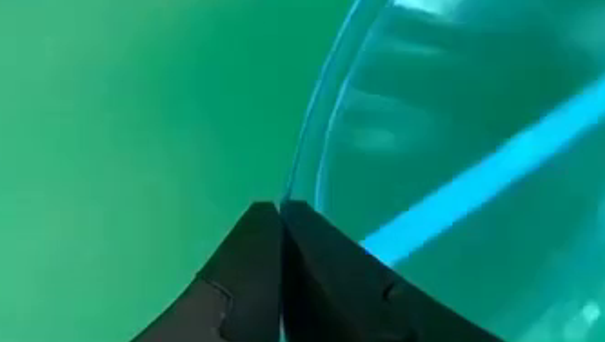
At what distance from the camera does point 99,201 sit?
0.560 ft

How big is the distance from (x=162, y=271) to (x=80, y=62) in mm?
67

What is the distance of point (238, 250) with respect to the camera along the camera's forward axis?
3.32 inches

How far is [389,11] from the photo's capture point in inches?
6.28

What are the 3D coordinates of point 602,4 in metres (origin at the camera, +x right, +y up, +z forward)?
(0.081, 0.045, 0.169)

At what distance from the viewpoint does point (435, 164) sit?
171 mm

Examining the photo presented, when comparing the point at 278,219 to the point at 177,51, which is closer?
the point at 278,219

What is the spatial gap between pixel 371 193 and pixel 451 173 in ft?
0.077

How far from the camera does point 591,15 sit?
169mm

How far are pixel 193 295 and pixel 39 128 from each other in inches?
4.55

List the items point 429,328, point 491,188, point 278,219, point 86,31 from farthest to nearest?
point 491,188
point 86,31
point 278,219
point 429,328

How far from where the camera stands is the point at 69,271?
0.176m

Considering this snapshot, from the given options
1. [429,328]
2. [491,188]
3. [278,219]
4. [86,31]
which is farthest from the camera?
[491,188]

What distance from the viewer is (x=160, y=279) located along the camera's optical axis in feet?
0.588

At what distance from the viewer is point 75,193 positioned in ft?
0.555

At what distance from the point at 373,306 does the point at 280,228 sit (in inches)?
1.08

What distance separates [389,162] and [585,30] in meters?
0.065

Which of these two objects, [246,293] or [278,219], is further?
[278,219]

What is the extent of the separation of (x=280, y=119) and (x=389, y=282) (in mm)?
98

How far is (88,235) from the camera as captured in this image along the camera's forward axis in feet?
0.568

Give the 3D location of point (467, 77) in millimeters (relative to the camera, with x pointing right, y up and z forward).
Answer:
(44, 26, 166)

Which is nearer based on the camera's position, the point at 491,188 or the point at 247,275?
the point at 247,275

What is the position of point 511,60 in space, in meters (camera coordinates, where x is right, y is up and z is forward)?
(0.056, 0.030, 0.167)
